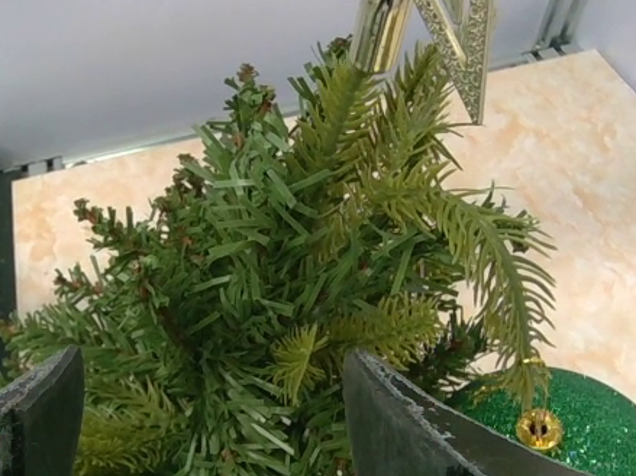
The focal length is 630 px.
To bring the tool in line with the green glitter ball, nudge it right.
